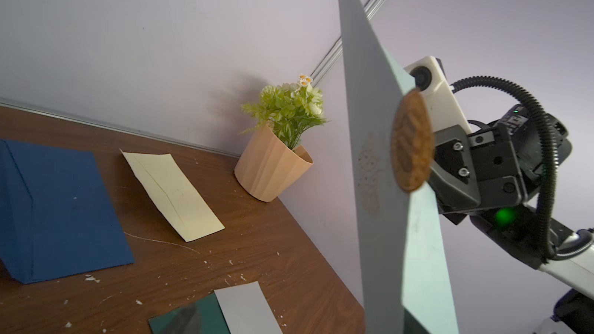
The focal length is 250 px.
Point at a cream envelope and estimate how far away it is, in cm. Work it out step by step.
Location: (174, 190)
Endpoints: (142, 153), (204, 236)
Apparent size = √((204 − 142)² + (236 − 153)²) = 104 px
Real size ≈ 20.9 cm
Depth = focal length × real size ÷ apparent size = 250 × 20.9 ÷ 104 = 50.2 cm
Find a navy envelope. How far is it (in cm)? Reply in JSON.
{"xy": [50, 210], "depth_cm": 31.6}
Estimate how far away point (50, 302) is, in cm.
25.5
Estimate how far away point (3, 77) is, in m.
0.38
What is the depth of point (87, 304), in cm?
27.5
